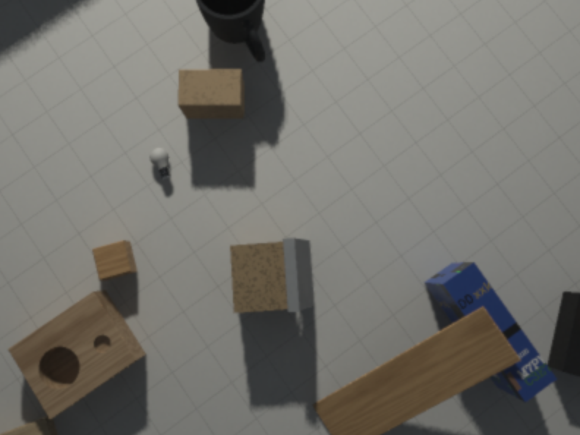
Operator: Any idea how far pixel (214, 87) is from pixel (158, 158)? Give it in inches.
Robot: roughly 4.2 inches
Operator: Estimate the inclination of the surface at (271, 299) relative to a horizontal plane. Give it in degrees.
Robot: roughly 0 deg
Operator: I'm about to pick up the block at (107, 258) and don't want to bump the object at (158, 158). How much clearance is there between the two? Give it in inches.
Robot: roughly 3.0 inches
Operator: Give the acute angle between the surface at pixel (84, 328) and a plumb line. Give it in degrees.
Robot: roughly 90 deg
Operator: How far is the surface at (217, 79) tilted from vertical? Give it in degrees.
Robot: roughly 90 deg
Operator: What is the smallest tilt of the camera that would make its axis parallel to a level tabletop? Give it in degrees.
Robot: roughly 86 deg
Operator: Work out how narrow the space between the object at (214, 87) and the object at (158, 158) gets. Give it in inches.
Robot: roughly 1.7 inches
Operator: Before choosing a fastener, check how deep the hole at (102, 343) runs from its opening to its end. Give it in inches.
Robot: roughly 0.3 inches
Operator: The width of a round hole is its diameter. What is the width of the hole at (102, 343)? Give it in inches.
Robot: roughly 0.7 inches
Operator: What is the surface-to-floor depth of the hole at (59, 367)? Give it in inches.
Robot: roughly 1.3 inches
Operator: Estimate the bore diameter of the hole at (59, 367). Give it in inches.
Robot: roughly 1.7 inches
